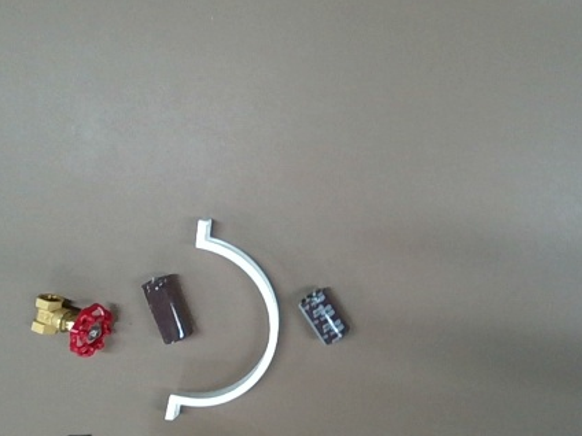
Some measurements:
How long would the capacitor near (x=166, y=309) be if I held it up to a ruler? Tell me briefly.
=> Measured along its longest side, the capacitor near (x=166, y=309) is about 6.4 cm.
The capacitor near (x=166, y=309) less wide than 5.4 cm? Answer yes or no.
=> yes
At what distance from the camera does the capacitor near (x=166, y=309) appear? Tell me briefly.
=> Seen from the camera, the capacitor near (x=166, y=309) lies at a depth of 50.3 cm.
